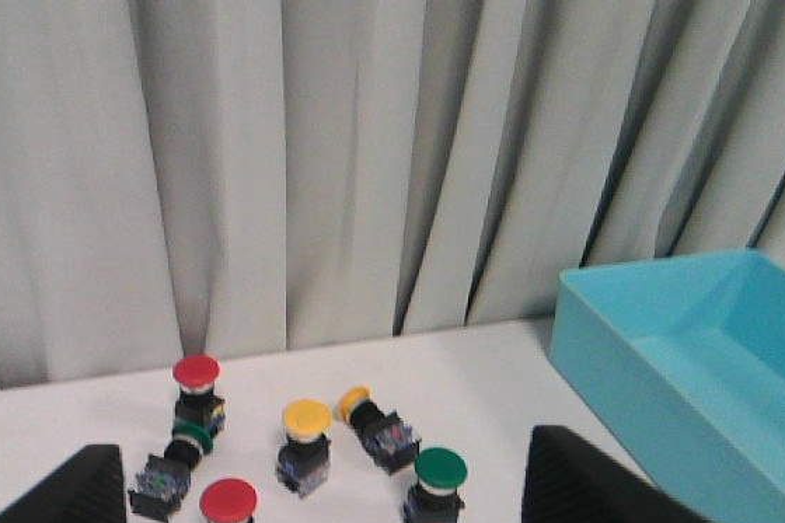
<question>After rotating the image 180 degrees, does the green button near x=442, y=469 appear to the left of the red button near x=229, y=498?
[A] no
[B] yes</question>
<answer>[B] yes</answer>
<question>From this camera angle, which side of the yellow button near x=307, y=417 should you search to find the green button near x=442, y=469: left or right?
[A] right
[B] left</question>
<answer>[A] right</answer>
